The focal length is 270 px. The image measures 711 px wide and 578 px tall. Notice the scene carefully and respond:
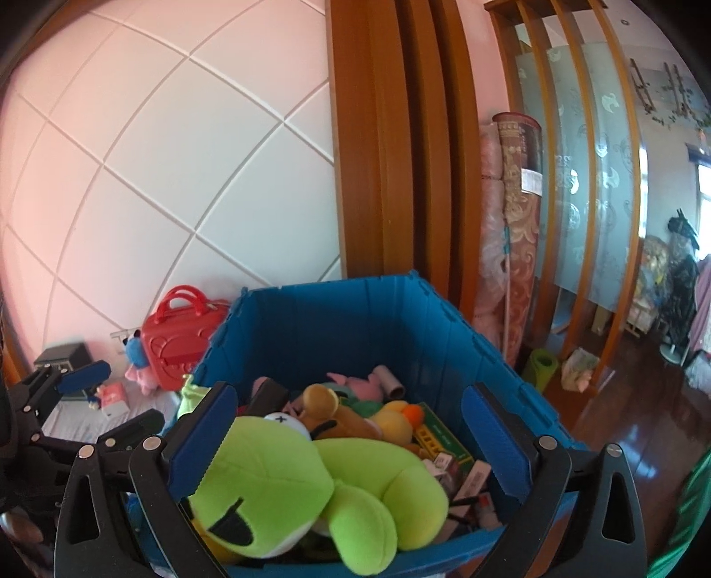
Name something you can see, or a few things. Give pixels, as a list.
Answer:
- frosted glass partition [577, 187]

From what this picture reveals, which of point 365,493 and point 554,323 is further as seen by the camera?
point 554,323

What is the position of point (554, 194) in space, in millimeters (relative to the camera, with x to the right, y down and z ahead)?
(820, -431, 819)

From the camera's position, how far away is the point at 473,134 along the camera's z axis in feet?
2.241

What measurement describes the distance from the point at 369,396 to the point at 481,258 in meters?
0.628

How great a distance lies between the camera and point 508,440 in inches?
2.70

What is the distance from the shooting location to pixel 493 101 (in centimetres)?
80.2

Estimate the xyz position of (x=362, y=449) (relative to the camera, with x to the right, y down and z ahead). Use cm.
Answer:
(0.8, 11.2, 18.7)

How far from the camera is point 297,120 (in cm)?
66.0

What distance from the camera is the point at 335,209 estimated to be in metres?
0.799

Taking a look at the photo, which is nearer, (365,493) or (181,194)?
(365,493)

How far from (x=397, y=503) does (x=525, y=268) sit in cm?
101.7

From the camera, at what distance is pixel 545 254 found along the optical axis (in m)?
0.929

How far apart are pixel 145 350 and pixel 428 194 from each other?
36.07 inches

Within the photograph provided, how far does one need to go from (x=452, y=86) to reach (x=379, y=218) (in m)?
0.514

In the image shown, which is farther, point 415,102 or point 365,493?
point 415,102

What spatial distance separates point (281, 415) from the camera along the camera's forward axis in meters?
0.252

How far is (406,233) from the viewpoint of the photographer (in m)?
0.747
